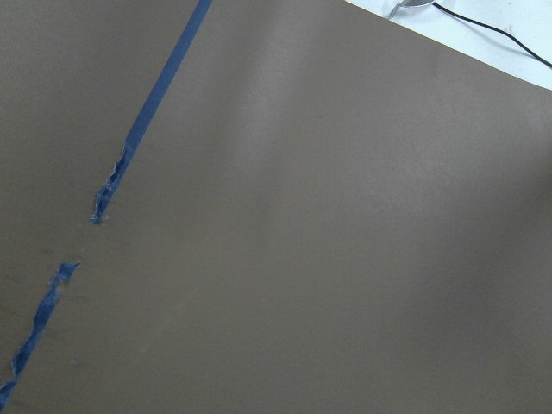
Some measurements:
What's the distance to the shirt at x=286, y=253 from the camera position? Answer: Shirt not found
